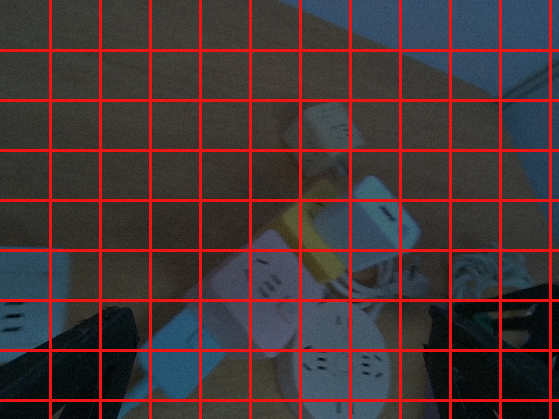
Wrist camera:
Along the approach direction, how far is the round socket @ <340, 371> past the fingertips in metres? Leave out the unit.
0.119
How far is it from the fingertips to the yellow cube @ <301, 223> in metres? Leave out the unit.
0.149
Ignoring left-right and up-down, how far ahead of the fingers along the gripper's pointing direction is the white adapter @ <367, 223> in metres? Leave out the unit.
0.113
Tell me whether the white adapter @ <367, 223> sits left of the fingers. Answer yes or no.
No.
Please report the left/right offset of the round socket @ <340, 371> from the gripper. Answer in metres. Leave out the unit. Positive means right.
+0.049
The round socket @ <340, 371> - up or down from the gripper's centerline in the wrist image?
down
